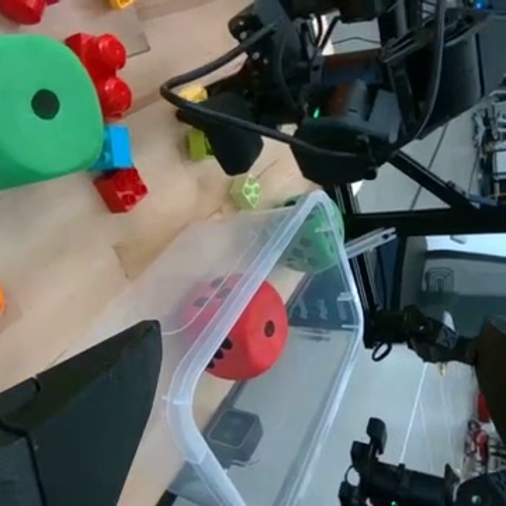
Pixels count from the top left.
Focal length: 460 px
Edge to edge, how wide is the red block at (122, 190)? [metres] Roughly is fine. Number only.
0.04
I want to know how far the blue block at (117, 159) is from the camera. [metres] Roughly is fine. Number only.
0.36
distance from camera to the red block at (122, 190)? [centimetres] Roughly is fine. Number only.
38
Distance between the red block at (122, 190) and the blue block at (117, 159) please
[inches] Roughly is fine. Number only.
1
